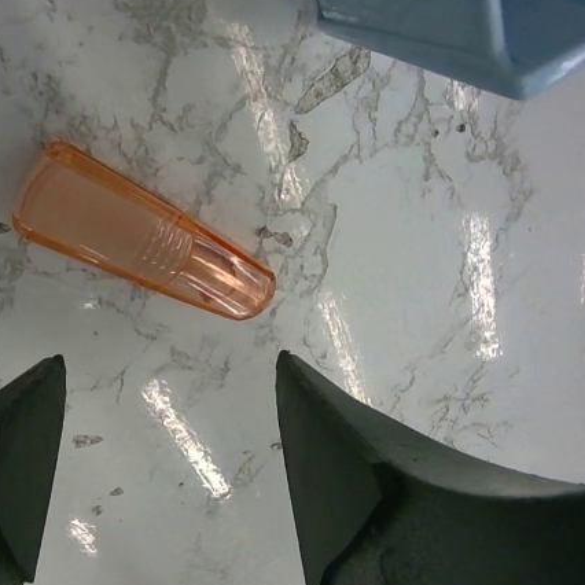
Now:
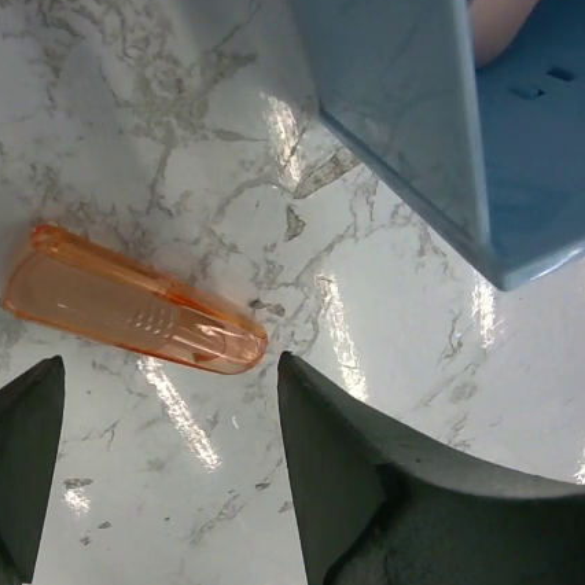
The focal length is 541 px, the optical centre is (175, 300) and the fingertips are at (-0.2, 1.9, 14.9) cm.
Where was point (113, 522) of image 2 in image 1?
[125, 488]
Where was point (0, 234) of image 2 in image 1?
[2, 151]
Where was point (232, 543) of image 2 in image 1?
[250, 513]
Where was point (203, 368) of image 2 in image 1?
[213, 310]
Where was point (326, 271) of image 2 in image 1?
[331, 195]
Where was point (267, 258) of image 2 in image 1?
[272, 181]
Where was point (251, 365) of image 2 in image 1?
[261, 309]
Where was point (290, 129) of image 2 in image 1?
[289, 36]
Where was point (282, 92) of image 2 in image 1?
out of view
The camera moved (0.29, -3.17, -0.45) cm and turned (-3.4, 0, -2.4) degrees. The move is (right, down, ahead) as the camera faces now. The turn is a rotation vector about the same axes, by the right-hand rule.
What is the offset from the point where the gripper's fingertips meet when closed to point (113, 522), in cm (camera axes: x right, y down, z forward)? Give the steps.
Same point in image 1: (125, 488)
Lens distortion: small
Corrected for the turn = (125, 488) rotated by (3.4, 0, 2.4) degrees = (119, 451)
Shift in y = 451 − 522 = -71 px
Pixels from centre = 451 − 300 = 151 px
Depth = (focal length × move down − pixels from centre × move ahead) / shift = (541 × (-3.17) − 151 × (-0.45)) / (-71) = (-1714.97 − (-67.95)) / (-71) = -1647.02 / (-71) = 23.2 cm
Right of the camera = (x − centre x) × depth / focal length = (113 − 175) × 23.2 / 541 = -2.7 cm
Down from the camera = (y − centre y) × depth / focal length = (522 − 300) × 23.2 / 541 = 9.5 cm
From the fingertips = (right, down, depth) − fingertips = (-2.7, 9.5, 23.2) − (-0.2, 1.9, 14.9) = (-2.5, 7.6, 8.3) cm
Between the fingers? no
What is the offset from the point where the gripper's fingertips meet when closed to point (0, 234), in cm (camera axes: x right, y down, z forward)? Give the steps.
Same point in image 1: (2, 151)
Lens distortion: small
Corrected for the turn = (2, 151) rotated by (3.4, 0, 2.4) degrees = (6, 109)
Shift in y = 109 − 234 = -125 px
Pixels from centre = 109 − 300 = -191 px
Depth = (focal length × move down − pixels from centre × move ahead) / shift = (541 × (-3.17) − (-191) × (-0.45)) / (-125) = (-1714.97 − 85.95) / (-125) = -1800.92 / (-125) = 14.4 cm
Right of the camera = (x − centre x) × depth / focal length = (0 − 175) × 14.4 / 541 = -4.7 cm
Down from the camera = (y − centre y) × depth / focal length = (234 − 300) × 14.4 / 541 = -1.8 cm
From the fingertips = (right, down, depth) − fingertips = (-4.7, -1.8, 14.4) − (-0.2, 1.9, 14.9) = (-4.5, -3.7, -0.5) cm
Between the fingers? no
